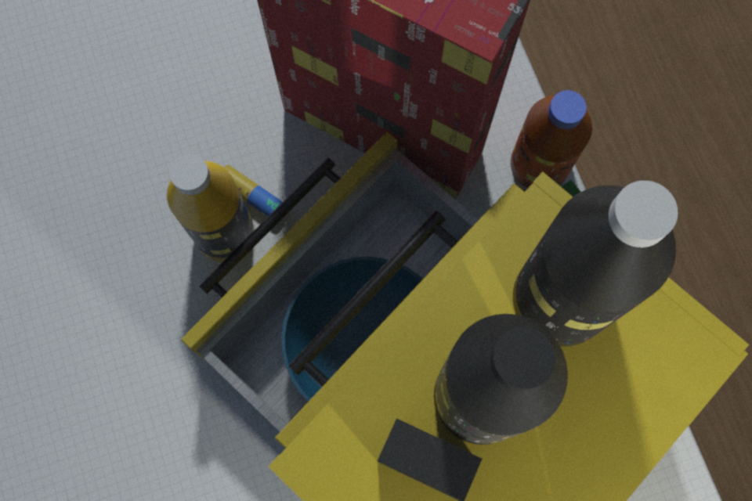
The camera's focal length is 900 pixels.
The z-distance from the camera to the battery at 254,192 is 0.868 m.
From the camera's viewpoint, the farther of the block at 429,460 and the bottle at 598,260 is the block.
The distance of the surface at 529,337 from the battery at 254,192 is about 0.482 m.
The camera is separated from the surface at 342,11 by 0.645 m.
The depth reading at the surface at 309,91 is 0.827 m.
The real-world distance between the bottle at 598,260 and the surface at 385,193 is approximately 0.421 m.
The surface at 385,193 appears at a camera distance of 0.868 m.
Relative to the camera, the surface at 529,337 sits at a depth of 0.436 m.
